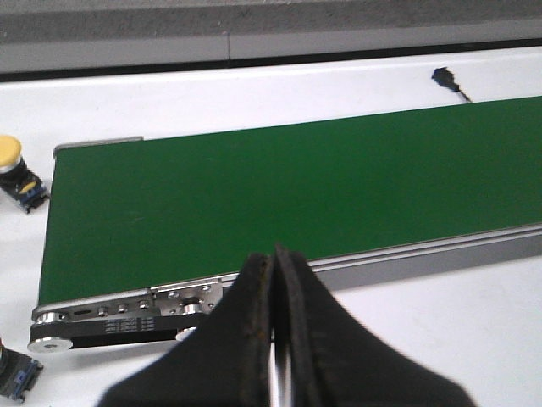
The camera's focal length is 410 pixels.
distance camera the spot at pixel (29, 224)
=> 40.6 cm.
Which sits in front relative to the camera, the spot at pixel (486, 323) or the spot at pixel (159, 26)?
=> The spot at pixel (486, 323).
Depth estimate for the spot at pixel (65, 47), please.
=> 50.7 cm.
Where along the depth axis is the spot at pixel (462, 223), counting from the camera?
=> 35.2 cm.
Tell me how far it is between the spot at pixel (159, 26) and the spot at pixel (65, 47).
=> 11.8 cm.
